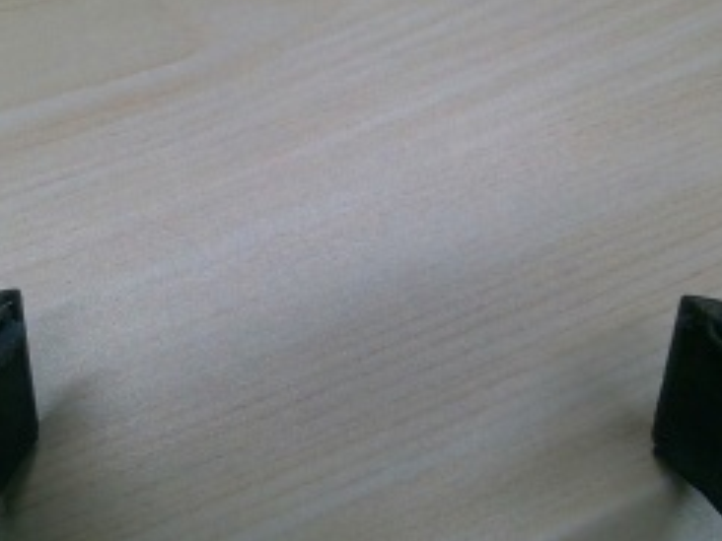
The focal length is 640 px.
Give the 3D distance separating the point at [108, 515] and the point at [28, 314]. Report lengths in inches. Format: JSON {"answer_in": 1.4}
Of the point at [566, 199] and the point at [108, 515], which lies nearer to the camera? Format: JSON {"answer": "point at [108, 515]"}
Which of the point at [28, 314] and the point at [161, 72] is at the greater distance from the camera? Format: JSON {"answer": "point at [161, 72]"}
